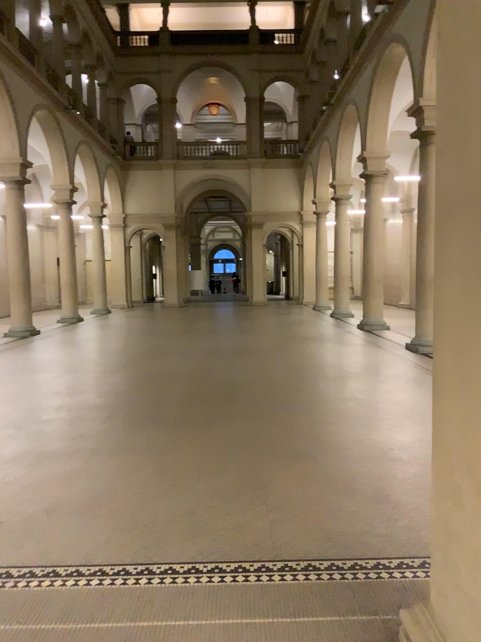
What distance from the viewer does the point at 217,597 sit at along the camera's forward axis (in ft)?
8.38

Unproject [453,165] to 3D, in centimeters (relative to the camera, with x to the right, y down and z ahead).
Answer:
(72, -50, 179)

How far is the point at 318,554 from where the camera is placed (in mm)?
2912

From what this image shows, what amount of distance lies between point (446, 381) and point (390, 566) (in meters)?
1.39

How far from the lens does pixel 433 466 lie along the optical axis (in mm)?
1936

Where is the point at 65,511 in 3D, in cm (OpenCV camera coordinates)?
(-114, 130, 350)

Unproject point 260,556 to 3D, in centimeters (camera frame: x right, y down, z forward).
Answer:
(11, 132, 289)

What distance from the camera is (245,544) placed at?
9.93ft

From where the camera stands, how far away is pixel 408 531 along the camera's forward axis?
3143mm

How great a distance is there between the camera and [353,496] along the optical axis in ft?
11.9

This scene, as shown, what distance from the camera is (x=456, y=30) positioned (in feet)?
5.54

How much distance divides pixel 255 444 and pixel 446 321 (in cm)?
309

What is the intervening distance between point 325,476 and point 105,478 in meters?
1.66

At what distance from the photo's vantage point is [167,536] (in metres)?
3.13

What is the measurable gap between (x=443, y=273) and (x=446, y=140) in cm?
45

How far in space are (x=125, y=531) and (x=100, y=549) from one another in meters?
0.22

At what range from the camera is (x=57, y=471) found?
4180 mm
